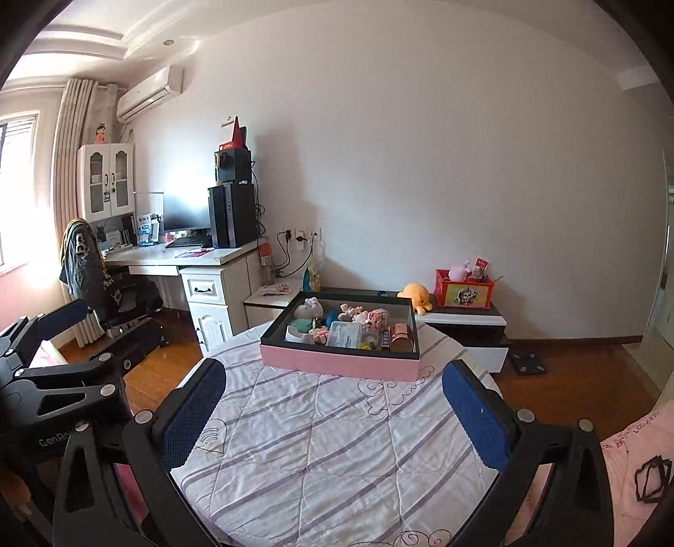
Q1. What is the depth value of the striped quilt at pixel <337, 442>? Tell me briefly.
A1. About 0.30 m.

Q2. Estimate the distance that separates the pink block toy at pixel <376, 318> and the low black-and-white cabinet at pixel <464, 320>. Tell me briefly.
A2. roughly 0.92 m

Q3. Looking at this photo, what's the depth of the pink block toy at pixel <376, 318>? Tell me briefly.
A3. 0.55 m or so.

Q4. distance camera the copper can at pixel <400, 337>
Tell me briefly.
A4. 0.47 m, roughly.

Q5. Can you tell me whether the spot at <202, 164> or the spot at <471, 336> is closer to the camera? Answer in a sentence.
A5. The nearer one is the spot at <471, 336>.

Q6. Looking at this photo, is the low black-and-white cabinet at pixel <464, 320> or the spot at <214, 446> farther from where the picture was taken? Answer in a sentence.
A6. The low black-and-white cabinet at pixel <464, 320> is further.

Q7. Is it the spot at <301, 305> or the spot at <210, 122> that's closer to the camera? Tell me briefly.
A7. the spot at <301, 305>

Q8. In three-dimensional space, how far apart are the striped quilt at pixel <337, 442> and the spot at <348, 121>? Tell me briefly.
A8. Roughly 1.62 m in a straight line.

